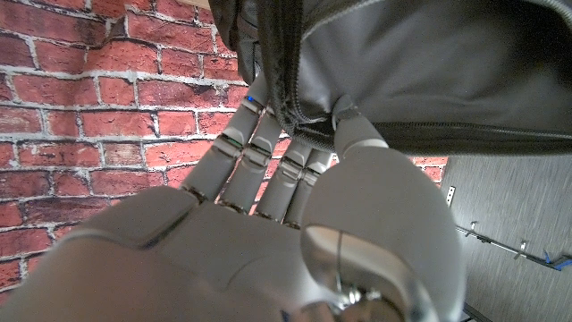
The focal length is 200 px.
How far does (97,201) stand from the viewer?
519 mm

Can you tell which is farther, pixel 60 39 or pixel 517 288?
pixel 517 288

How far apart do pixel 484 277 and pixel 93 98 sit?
8.385 feet

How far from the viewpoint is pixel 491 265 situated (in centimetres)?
158.5

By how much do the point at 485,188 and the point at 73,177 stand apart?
2446 millimetres

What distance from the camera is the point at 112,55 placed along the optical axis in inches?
17.78

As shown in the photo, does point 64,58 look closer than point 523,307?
Yes

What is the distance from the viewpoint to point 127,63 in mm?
455

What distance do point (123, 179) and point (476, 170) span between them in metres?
2.346

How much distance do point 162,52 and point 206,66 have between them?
10.2cm

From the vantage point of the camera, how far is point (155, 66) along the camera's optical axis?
0.479 metres

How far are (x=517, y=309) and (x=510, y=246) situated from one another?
1.332 ft

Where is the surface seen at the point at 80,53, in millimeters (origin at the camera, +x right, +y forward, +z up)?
(-508, 484, 257)

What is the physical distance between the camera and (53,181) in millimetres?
501

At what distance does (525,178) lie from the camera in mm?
1435

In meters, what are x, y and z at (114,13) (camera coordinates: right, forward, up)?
(-0.425, 0.483, 0.346)

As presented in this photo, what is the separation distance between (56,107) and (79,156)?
4.67 inches

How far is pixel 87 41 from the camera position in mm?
482

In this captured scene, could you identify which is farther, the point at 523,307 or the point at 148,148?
the point at 523,307

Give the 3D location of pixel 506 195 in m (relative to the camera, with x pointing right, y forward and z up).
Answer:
(1.655, 1.519, -0.195)

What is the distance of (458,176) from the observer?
6.001ft
